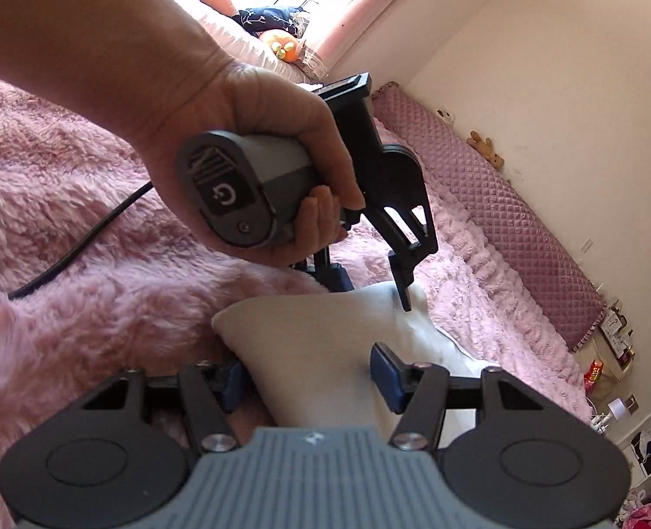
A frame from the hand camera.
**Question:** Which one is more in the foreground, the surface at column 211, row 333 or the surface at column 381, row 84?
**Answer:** surface at column 211, row 333

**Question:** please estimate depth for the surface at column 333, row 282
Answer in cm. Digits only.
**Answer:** 22.2

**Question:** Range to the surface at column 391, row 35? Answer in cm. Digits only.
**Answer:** 152.9

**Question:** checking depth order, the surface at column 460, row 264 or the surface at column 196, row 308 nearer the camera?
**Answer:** surface at column 196, row 308

